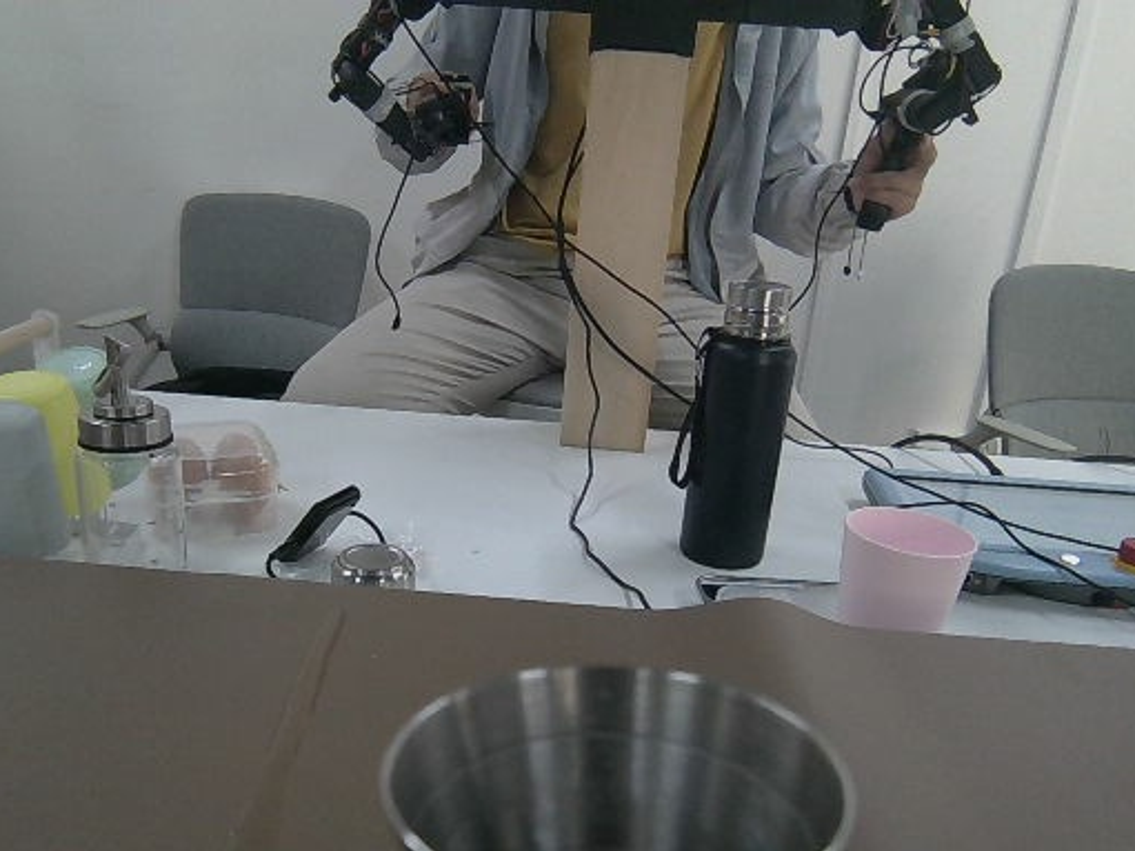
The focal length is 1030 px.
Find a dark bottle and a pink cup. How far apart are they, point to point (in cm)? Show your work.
Dark bottle: at (749, 361), depth ≈ 79.1 cm
Pink cup: at (902, 556), depth ≈ 58.7 cm
Offset across the image ≈ 15.2 cm
Depth offset = 79.1 - 58.7 = 20.4 cm
Straight-line distance = sqrt(offset across the image^2 + depth offset^2) = sqrt(15.2^2 + 20.4^2) = 25.4 cm
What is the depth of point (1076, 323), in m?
1.944
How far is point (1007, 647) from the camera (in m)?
0.525
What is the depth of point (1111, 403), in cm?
201.9
